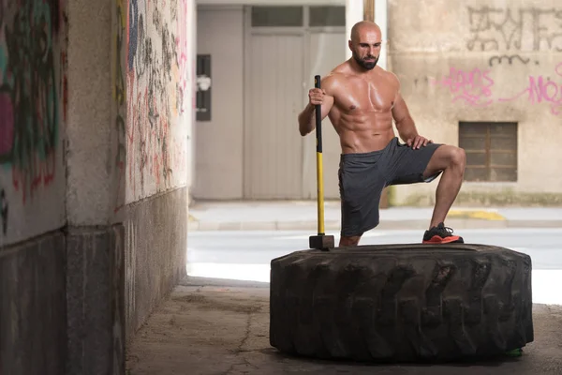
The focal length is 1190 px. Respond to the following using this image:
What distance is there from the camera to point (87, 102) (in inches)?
187

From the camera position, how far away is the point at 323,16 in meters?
24.3

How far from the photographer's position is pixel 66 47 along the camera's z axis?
473cm

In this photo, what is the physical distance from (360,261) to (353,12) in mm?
15863

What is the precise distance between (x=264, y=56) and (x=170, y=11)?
15.1 m

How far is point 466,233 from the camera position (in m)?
16.6

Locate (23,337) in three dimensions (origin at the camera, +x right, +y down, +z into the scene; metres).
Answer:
(-0.82, 0.48, 3.81)

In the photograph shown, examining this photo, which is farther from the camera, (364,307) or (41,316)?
(364,307)

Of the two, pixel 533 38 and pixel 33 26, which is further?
pixel 533 38

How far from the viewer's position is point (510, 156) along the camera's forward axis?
21.8 meters

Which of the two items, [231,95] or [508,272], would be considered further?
[231,95]

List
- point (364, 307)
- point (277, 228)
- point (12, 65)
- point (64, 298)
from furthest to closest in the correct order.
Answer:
1. point (277, 228)
2. point (364, 307)
3. point (64, 298)
4. point (12, 65)

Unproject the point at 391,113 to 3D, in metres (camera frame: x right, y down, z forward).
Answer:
(0.72, -0.48, 7.72)

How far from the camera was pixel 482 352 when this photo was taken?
5621 mm

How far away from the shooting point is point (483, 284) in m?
5.58

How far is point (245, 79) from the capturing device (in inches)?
959

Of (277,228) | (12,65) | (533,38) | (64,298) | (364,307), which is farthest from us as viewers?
(533,38)

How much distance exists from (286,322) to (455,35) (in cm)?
1633

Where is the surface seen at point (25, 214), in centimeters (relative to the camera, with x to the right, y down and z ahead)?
(-84, 9, 395)

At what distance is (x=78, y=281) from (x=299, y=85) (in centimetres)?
1981

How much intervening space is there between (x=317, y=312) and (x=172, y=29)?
4450 millimetres

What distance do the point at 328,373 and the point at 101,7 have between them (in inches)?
77.2

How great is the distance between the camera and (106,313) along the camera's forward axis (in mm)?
4688
